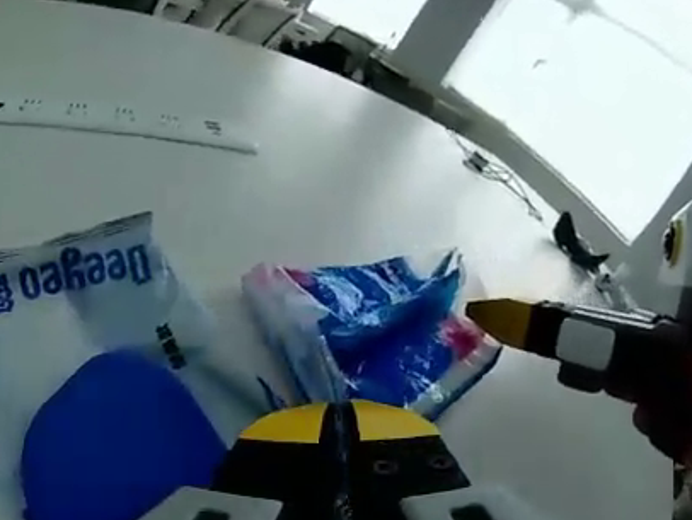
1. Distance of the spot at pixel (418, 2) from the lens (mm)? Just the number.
2486
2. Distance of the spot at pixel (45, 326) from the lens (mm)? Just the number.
93
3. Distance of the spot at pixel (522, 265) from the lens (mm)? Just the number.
481
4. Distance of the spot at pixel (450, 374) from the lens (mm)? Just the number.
162
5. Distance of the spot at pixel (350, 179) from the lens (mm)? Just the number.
361
